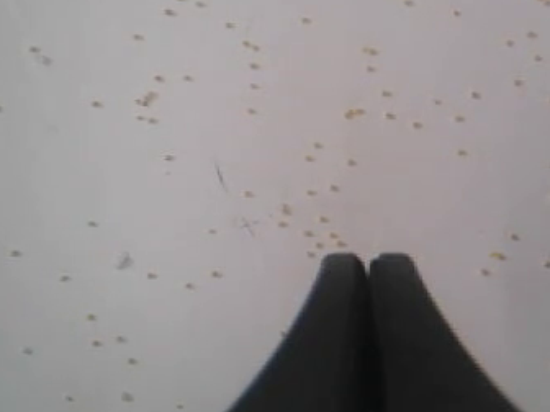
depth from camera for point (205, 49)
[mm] 226 millimeters.
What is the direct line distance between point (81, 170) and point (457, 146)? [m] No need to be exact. 0.11 meters.
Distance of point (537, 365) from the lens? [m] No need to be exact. 0.22 meters.
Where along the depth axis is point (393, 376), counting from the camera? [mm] 85 millimeters.
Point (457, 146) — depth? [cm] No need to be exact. 22 centimeters.
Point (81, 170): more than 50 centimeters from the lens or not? No.
